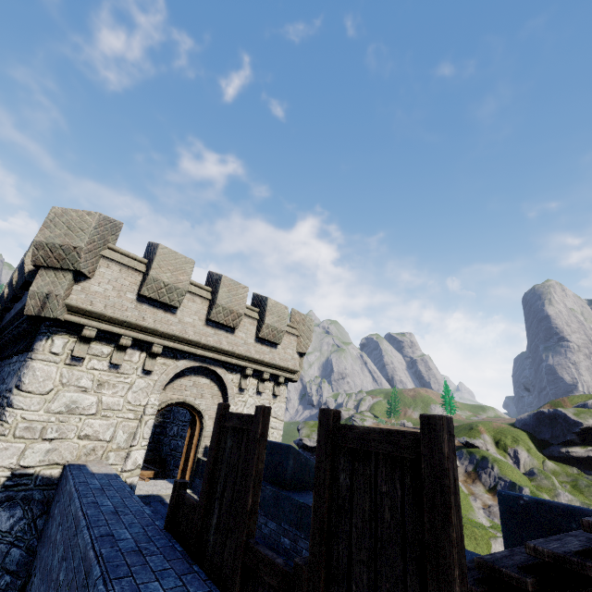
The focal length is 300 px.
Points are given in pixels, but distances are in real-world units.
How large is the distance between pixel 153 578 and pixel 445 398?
252ft

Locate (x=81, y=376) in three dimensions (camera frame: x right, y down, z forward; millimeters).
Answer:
(-6076, 2296, 8398)

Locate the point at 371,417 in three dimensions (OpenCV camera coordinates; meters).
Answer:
(18.83, 30.38, 73.94)

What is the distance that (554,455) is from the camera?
176 feet

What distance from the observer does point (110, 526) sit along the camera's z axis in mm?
4043

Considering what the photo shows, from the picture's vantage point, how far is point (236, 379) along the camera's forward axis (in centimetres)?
1230

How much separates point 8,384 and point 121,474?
4.25m

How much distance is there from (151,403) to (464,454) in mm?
60307

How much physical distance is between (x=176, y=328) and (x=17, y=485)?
5.27 meters

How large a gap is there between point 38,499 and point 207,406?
16.9 ft

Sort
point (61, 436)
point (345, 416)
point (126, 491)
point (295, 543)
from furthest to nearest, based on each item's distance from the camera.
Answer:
point (345, 416)
point (61, 436)
point (295, 543)
point (126, 491)

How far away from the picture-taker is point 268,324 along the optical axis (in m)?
12.9

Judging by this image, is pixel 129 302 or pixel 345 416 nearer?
pixel 129 302

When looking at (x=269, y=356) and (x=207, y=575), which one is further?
(x=269, y=356)

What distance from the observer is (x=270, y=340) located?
13141 mm

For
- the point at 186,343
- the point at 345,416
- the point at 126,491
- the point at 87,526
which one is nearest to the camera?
the point at 87,526

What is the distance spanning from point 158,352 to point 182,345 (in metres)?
0.86

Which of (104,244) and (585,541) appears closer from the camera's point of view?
(585,541)

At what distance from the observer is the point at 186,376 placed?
11.1 m

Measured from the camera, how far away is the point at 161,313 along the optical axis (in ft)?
32.6

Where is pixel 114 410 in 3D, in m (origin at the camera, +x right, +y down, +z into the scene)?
(-5.43, 3.41, 8.84)

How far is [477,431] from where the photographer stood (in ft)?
197

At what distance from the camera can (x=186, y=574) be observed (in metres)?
3.09
